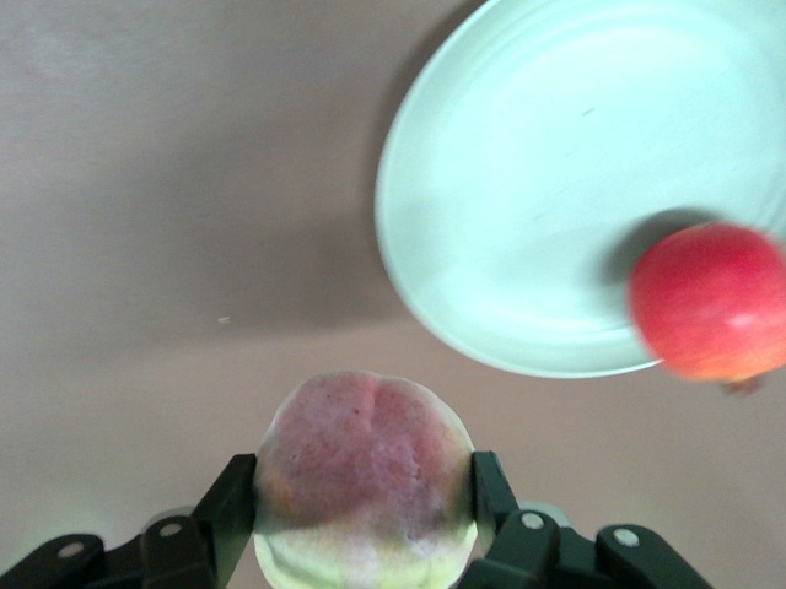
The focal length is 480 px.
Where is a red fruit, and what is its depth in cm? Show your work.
Location: (708, 287)
Edges: (707, 223), (707, 379)
Apparent size = 379 - 223 = 156 px
Actual size ≈ 7.7 cm
Depth = focal length × actual size / apparent size = 480 × 7.7 / 156 = 23.7 cm
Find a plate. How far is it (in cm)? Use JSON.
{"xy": [569, 131], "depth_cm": 23.3}
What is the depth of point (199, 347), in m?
0.344
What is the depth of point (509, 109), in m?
0.229
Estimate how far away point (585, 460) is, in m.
0.395
